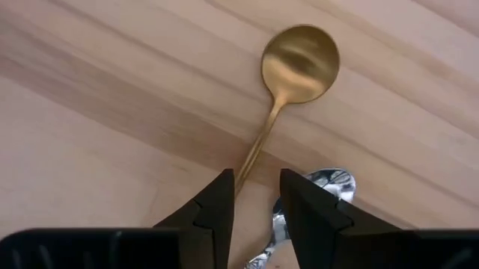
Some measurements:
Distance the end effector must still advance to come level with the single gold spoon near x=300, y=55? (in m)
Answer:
0.040
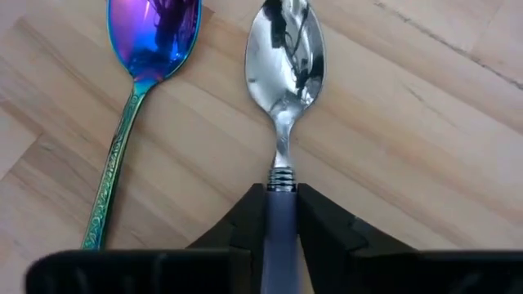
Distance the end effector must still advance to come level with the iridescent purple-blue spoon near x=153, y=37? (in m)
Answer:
0.022
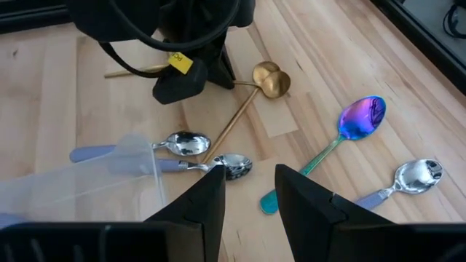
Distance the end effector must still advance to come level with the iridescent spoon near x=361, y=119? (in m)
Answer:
0.176
